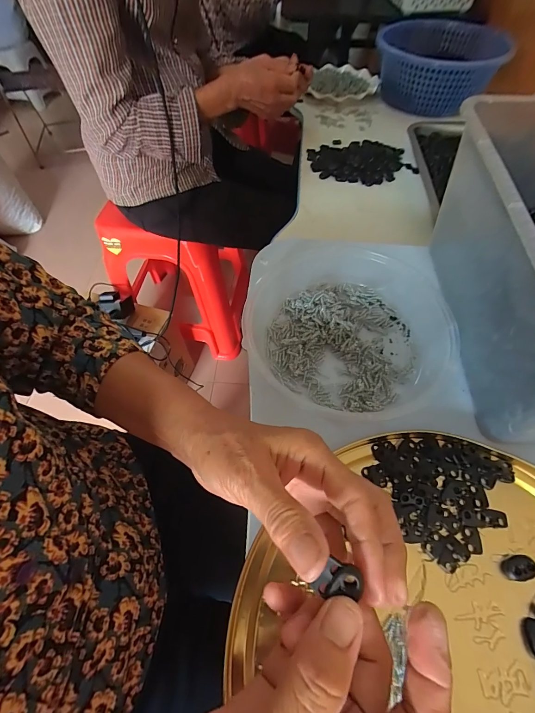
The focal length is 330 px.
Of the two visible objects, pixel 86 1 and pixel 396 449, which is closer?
pixel 396 449

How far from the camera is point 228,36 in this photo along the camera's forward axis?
104.4cm

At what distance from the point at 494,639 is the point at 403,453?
128 millimetres

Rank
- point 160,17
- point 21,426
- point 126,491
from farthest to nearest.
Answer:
1. point 160,17
2. point 126,491
3. point 21,426

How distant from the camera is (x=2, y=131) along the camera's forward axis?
1.91m

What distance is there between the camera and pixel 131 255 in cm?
86.7

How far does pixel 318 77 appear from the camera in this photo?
79.2cm

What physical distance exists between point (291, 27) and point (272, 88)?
1.67m

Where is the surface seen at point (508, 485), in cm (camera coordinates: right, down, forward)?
(19.7, 10.5, 27.0)

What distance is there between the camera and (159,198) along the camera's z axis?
2.245 feet

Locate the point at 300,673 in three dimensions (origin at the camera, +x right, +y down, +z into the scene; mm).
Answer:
(13, 127, 132)

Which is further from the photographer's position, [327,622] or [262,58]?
[262,58]

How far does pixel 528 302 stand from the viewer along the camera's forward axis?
222mm

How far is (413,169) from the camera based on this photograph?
61.5 cm

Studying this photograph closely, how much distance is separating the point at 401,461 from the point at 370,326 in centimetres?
13.8

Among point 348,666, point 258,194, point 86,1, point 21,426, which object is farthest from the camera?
point 258,194

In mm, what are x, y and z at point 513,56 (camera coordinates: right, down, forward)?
(482, -588, 647)

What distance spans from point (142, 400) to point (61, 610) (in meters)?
0.15

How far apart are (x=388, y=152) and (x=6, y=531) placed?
75.7 cm

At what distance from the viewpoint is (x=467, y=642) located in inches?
8.67

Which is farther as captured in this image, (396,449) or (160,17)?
(160,17)

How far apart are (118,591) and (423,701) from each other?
0.721 feet

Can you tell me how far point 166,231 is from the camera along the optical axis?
778 mm
